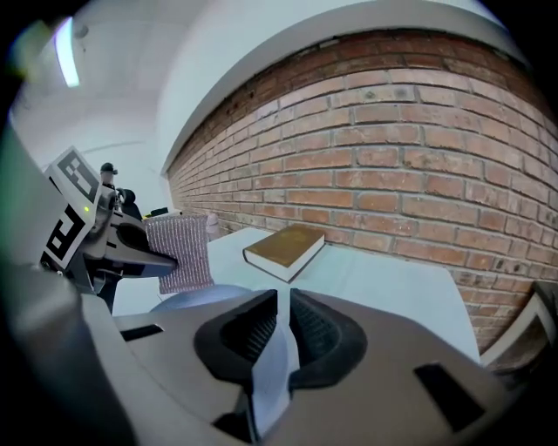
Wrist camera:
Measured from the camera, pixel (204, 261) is 0.186 metres away.
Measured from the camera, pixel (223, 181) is 0.718 metres away.
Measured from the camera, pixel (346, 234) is 0.384 metres away.
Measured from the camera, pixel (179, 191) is 1.473 metres away.
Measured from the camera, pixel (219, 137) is 0.646 metres away.
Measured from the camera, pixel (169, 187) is 1.896 metres away.
